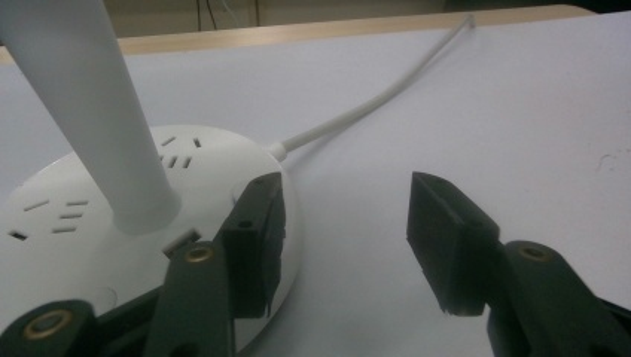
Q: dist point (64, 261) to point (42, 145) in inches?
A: 5.0
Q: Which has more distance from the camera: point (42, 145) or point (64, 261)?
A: point (42, 145)
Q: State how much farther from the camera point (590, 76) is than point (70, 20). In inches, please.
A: 8.6
